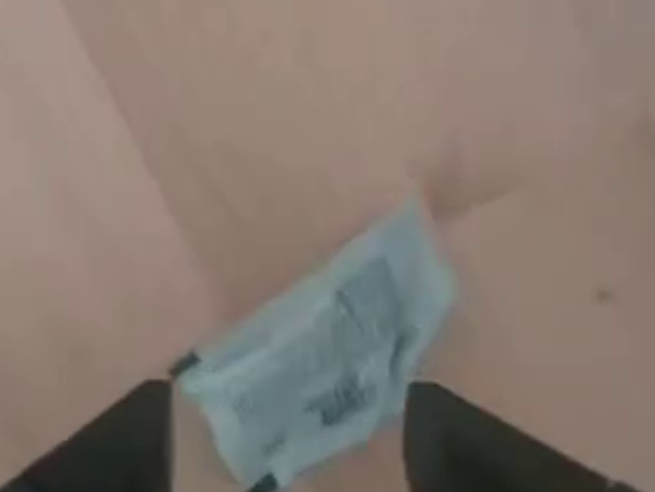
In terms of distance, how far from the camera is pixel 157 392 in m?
0.094

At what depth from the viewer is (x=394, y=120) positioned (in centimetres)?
15.8

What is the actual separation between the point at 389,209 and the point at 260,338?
1.45 inches

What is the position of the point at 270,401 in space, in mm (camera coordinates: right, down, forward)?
(-11, 30, 148)

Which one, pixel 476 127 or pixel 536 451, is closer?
pixel 536 451

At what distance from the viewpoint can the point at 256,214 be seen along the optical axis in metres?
0.153

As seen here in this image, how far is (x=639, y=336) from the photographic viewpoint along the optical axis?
16.2 cm

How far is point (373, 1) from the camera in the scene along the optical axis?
6.28 inches

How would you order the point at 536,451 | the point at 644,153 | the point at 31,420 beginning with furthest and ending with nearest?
the point at 644,153
the point at 31,420
the point at 536,451

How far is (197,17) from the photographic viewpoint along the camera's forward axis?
0.155 metres

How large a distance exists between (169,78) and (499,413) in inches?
3.71

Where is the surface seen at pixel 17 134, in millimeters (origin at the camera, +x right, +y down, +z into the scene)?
(-62, -23, 148)

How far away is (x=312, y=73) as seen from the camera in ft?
0.515

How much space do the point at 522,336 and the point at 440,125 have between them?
0.045 meters

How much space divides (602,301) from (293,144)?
0.069 metres

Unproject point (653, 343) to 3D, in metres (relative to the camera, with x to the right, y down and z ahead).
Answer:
(0.064, 0.020, 0.162)

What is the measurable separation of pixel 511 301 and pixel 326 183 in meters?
0.044

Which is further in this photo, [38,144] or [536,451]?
[38,144]

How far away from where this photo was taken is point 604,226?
162 millimetres

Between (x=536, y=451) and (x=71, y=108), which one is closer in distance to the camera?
(x=536, y=451)

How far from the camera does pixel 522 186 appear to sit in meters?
0.161

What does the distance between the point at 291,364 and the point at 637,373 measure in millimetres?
70

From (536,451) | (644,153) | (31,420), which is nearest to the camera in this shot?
(536,451)
